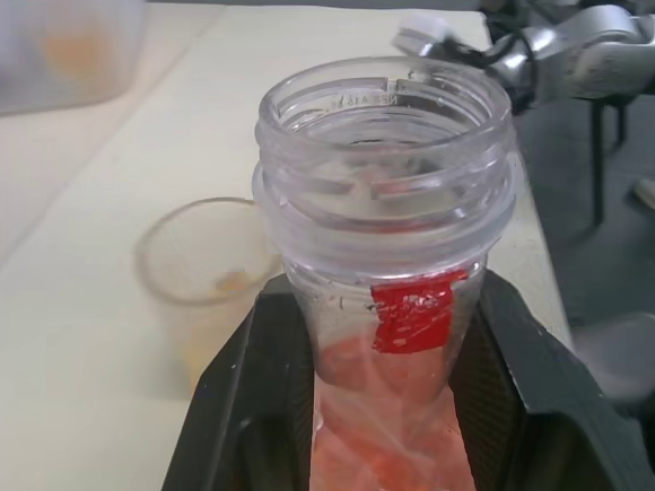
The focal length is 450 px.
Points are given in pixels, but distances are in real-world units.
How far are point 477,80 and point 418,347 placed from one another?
44 mm

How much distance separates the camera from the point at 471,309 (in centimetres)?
6.9

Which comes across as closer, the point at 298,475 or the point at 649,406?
the point at 298,475

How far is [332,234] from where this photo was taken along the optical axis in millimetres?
59

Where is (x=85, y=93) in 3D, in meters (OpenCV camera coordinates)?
(-0.250, -0.158, 0.458)

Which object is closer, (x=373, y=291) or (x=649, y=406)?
(x=373, y=291)

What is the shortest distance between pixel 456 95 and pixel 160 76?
53.0cm

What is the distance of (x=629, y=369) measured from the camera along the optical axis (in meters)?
0.39

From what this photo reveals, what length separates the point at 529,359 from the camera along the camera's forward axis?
0.06 meters

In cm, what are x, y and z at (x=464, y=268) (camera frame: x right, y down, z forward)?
(1.9, 0.3, 6.3)

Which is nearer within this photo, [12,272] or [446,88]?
[446,88]

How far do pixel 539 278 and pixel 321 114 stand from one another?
27.6 centimetres

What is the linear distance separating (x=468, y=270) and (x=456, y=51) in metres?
0.30

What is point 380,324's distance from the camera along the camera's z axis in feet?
0.21

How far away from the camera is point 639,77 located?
0.30m

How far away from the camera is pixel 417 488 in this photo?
94mm

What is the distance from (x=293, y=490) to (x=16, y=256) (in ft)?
1.14

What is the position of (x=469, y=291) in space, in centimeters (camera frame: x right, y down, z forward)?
(2.1, 0.7, 6.7)

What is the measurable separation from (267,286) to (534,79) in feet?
0.99

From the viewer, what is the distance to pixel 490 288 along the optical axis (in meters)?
0.07

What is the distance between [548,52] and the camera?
0.987 ft
